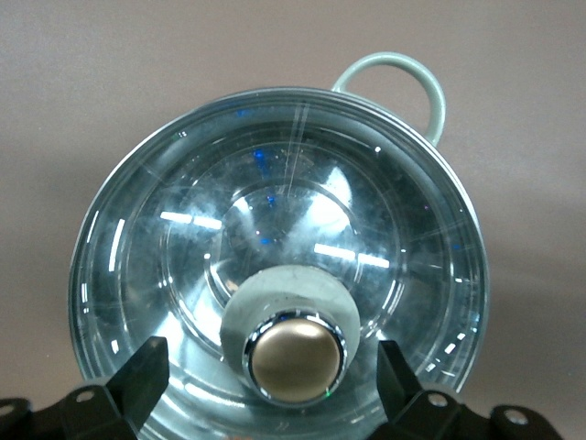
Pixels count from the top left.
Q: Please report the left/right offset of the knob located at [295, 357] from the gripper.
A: 1cm to the right
